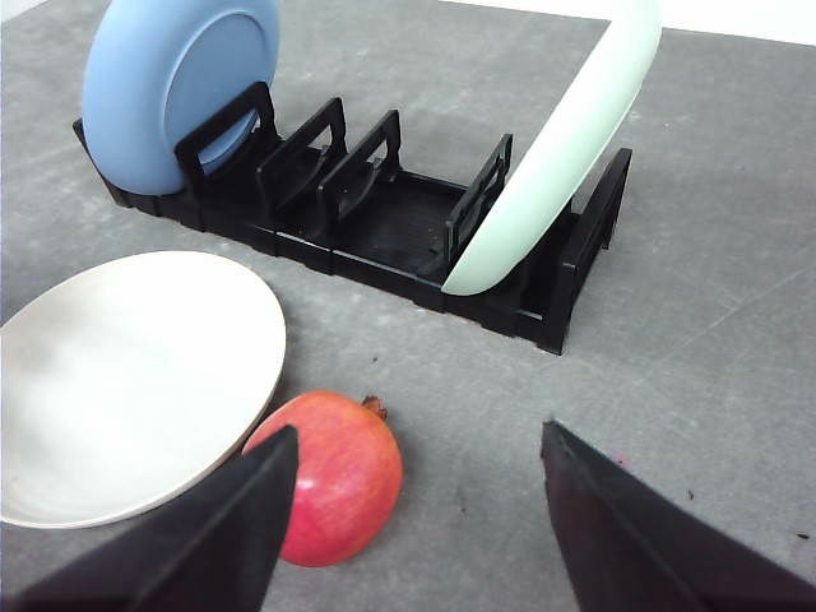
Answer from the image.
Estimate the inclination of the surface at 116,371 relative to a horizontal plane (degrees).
0
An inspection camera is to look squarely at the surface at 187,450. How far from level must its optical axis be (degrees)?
83
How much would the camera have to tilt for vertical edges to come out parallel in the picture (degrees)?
49
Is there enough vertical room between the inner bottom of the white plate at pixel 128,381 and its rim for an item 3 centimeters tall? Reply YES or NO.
NO
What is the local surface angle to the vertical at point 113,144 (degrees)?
9
